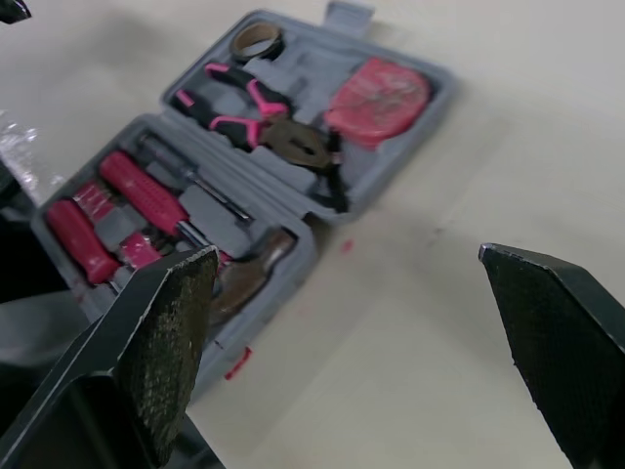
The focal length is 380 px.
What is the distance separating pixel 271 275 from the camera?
0.207 metres

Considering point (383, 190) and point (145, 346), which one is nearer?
point (145, 346)

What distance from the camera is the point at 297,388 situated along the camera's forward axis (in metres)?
0.189

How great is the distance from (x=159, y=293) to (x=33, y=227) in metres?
0.279

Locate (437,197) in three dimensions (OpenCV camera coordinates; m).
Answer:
(0.069, -0.022, 0.209)

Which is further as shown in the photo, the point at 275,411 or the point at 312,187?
the point at 312,187

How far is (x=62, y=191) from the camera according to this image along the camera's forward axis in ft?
0.934

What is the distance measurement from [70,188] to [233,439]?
0.223 metres

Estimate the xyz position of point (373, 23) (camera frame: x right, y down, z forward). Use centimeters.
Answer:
(4.6, -16.4, 28.7)

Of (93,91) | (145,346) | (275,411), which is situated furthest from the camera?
(93,91)

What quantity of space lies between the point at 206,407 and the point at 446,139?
20.2 cm

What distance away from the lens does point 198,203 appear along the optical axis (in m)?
0.247

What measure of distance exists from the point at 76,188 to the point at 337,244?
209 millimetres

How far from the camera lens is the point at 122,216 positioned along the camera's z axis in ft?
0.849

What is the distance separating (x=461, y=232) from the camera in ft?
0.647

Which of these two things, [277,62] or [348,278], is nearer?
[348,278]

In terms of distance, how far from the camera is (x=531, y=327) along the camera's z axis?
78 mm

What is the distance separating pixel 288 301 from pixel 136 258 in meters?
0.104

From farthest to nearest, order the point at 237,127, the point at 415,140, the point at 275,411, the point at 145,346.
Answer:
1. the point at 237,127
2. the point at 415,140
3. the point at 275,411
4. the point at 145,346

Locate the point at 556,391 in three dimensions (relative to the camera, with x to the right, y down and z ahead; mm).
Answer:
(46, 29, 71)

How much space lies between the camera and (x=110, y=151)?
29.0cm

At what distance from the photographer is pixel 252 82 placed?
0.268 metres

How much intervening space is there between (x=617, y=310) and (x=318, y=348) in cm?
14.8
